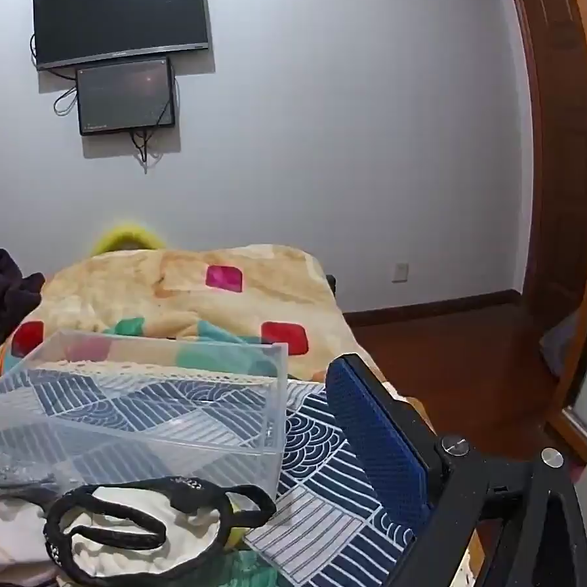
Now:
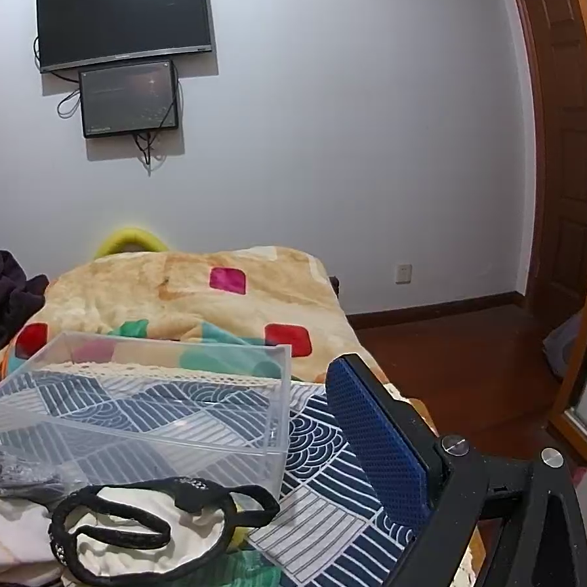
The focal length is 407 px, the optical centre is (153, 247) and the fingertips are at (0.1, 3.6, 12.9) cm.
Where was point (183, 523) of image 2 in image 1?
[178, 524]
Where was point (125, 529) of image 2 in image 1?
[120, 529]
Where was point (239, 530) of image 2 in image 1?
[235, 531]
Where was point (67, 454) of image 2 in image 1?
[63, 453]
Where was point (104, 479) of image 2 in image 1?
[99, 478]
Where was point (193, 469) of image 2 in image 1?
[189, 468]
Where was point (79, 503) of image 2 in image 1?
[74, 503]
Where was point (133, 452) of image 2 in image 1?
[129, 451]
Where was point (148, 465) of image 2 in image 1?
[144, 464]
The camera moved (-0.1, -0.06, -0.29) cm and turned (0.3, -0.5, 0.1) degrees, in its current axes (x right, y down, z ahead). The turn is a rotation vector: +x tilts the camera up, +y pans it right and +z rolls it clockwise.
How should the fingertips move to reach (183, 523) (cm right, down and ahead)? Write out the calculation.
Match in image 1: (178, 524)
Lens distortion: too large to triangulate
Estimated depth: about 20.8 cm
Right of the camera: about 1.8 cm
Down from the camera: about 17.0 cm
Offset = (right, down, depth) - fingertips = (1.8, 17.0, 20.8) - (0.1, 3.6, 12.9) = (1.7, 13.4, 7.9) cm
Between the fingers? no
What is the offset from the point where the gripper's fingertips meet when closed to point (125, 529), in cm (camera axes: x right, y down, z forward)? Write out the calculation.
Match in image 1: (120, 529)
Lens distortion: too large to triangulate
Estimated depth: about 20.8 cm
Right of the camera: about -1.8 cm
Down from the camera: about 17.5 cm
Offset = (right, down, depth) - fingertips = (-1.8, 17.5, 20.8) - (0.1, 3.6, 12.9) = (-1.9, 13.9, 7.9) cm
Between the fingers? no
